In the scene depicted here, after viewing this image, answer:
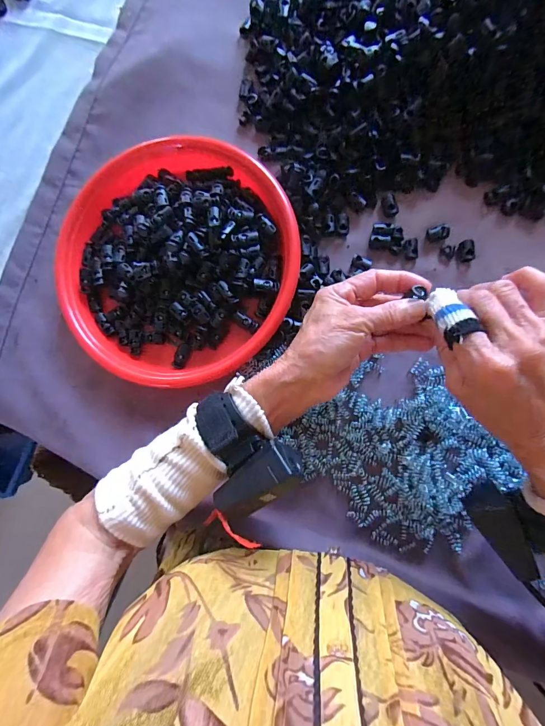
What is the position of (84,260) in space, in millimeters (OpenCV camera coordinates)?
(-209, -114, 378)

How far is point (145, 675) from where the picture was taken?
0.549ft

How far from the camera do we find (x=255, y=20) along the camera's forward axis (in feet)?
1.184

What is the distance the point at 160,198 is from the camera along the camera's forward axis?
34.8 centimetres

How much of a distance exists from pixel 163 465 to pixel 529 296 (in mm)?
289

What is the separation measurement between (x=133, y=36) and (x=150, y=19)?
27 millimetres

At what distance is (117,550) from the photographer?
25.7 cm

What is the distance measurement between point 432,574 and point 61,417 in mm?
419

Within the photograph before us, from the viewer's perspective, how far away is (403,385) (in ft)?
1.106

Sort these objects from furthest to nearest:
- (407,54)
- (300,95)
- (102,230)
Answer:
(102,230) > (300,95) > (407,54)

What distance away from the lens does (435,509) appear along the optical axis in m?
0.320

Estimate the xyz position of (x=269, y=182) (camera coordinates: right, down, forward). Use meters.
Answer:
(-0.003, -0.180, 0.340)

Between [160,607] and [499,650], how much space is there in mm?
306

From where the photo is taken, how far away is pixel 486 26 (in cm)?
28.1

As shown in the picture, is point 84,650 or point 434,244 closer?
point 84,650

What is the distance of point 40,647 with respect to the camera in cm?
17.3

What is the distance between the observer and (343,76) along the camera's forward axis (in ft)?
1.053

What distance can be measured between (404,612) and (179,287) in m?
0.333

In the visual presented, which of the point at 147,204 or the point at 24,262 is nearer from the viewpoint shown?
the point at 147,204

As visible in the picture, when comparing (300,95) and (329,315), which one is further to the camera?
(300,95)

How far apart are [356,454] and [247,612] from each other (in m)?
0.169

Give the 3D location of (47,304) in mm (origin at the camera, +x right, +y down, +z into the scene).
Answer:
(-264, -69, 399)

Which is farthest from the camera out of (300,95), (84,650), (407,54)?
(300,95)
